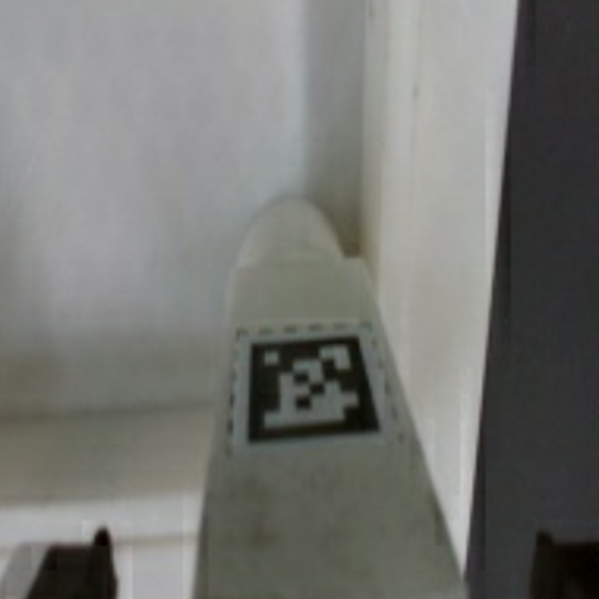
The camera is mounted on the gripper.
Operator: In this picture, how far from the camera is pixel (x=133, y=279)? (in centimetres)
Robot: 13.9 cm
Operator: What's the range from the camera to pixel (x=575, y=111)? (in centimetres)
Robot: 14.2 cm
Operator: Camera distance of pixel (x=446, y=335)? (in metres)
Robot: 0.121 m
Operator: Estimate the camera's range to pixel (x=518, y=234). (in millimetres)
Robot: 148 mm
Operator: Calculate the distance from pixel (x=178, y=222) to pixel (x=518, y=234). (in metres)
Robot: 0.098 m
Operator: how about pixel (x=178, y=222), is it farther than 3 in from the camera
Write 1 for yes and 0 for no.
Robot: 1
